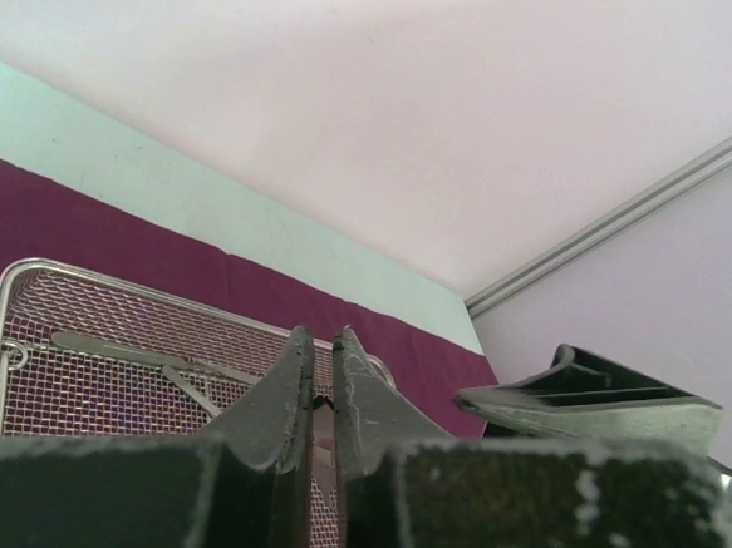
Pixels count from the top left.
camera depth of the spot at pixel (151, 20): 0.477 metres.
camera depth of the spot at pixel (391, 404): 0.093 metres.
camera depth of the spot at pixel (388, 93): 0.604 metres.
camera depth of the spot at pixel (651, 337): 0.807 metres.
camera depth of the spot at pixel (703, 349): 0.760 metres.
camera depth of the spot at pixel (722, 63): 0.694 metres.
